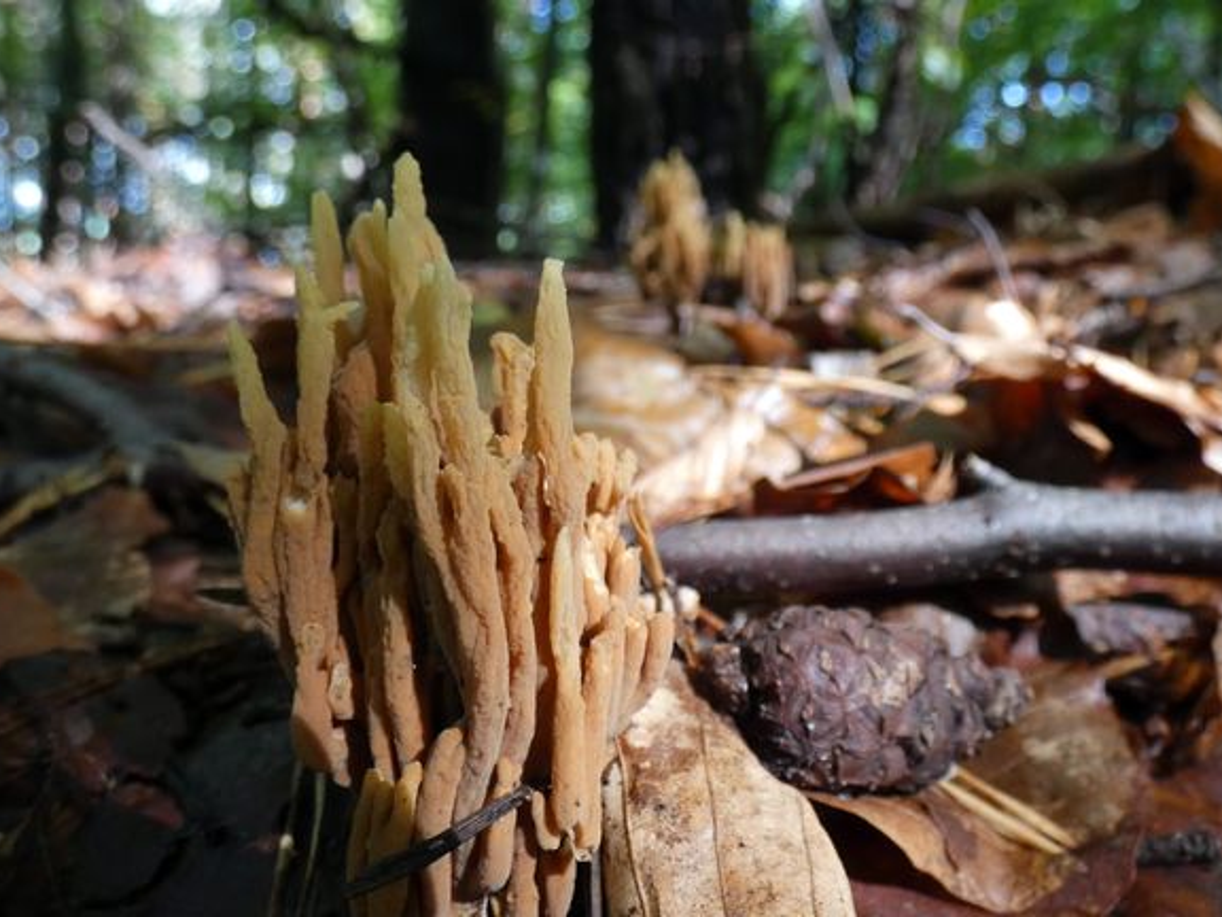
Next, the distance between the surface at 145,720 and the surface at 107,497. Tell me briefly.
Roughly 6.4 cm in a straight line.

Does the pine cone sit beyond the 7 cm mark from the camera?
yes

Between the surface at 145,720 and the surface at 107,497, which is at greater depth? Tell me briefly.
It's the surface at 107,497.

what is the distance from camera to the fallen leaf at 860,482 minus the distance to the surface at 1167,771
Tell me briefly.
by 3.0 cm

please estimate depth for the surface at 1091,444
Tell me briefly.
Maybe 22.1 cm.

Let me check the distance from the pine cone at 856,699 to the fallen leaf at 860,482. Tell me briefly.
Straight line: 5.4 cm.

